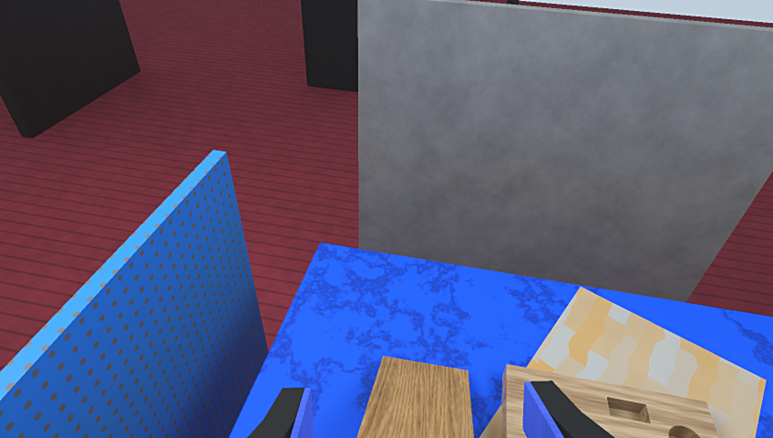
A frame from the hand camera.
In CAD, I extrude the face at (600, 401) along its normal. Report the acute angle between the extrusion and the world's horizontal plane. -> 90°.
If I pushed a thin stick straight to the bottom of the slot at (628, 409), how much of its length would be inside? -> 1.9 centimetres.
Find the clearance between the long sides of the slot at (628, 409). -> 2.2 centimetres.
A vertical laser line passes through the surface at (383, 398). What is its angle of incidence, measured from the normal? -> 30°.
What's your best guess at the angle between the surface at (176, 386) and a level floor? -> 90°.
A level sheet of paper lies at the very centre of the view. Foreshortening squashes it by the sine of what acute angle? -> 39°.
